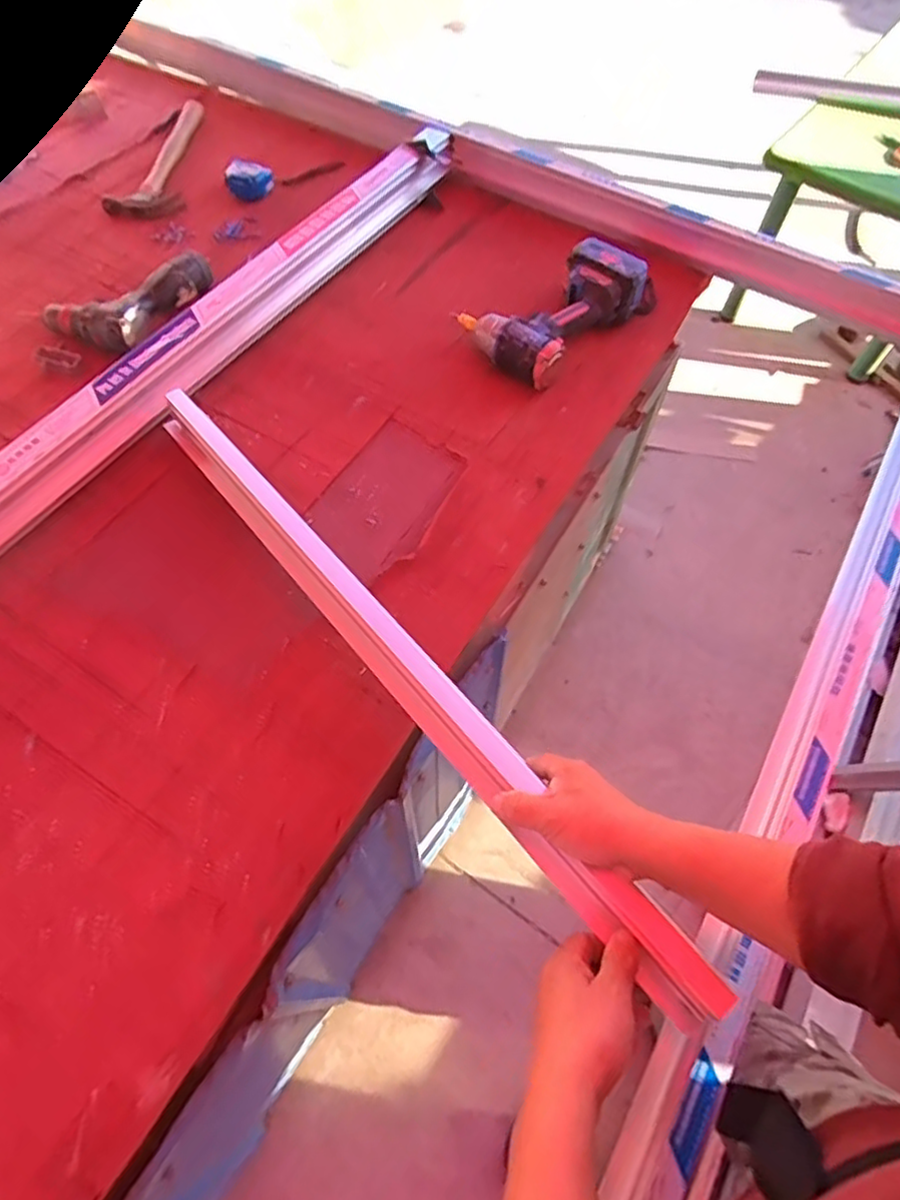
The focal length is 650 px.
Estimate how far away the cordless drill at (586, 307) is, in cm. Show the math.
Edge pixels: (490, 364), (639, 257)
Actual span across the line of sight ~ 26.1 cm
Span in pixels = sqrt((639 - 490)**2 + (364 - 257)**2) = 183 px
Depth = focal length * actual span / span in pixels = 650 * 26.1 / 183 = 92.7 cm
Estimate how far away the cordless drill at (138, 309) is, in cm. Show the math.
Edge pixels: (48, 328), (210, 265)
Actual span across the line of sight ~ 24.7 cm
Span in pixels = sqrt((210 - 48)**2 + (328 - 265)**2) = 174 px
Depth = focal length * actual span / span in pixels = 650 * 24.7 / 174 = 92.3 cm
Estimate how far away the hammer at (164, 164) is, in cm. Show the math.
Edge pixels: (202, 103), (106, 212)
Actual span across the line of sight ~ 25.0 cm
Span in pixels = sqrt((202 - 106)**2 + (212 - 103)**2) = 145 px
Depth = focal length * actual span / span in pixels = 650 * 25.0 / 145 = 112.1 cm
